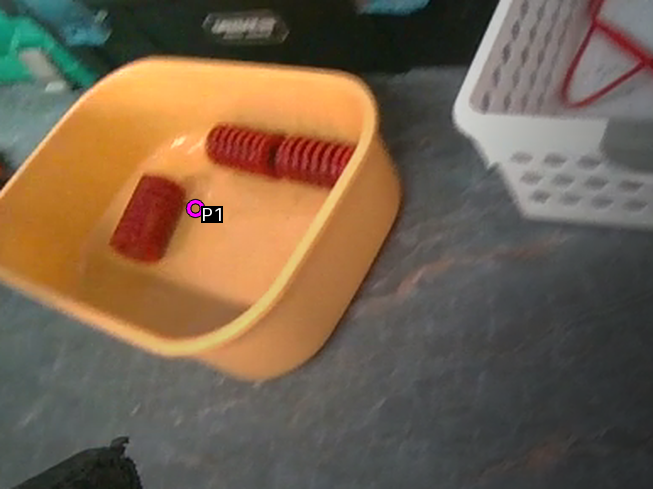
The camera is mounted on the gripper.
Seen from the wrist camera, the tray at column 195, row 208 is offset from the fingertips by 15.5 centimeters left.
